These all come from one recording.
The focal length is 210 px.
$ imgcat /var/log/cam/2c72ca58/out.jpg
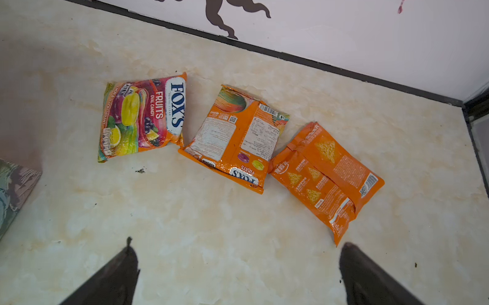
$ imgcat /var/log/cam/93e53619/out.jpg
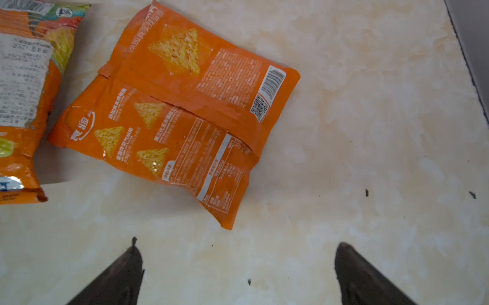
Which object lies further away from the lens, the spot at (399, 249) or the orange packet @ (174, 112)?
The spot at (399, 249).
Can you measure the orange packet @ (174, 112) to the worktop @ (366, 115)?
17.1 cm.
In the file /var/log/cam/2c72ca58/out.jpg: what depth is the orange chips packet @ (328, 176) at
32.2 cm.
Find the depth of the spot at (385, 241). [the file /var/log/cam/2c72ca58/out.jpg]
32.4 cm.
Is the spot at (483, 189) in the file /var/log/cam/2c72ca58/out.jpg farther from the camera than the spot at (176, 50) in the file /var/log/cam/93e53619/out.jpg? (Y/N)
Y.
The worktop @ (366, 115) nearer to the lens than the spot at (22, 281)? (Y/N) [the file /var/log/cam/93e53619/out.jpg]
N.
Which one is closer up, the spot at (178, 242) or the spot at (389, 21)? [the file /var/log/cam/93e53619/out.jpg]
The spot at (178, 242).
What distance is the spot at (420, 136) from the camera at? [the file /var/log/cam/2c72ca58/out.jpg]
40.4 cm.
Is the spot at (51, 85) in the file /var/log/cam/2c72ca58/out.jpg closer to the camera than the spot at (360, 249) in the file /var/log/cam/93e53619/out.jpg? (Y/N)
N.
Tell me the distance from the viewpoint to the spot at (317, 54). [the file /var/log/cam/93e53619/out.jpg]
19.6 cm.
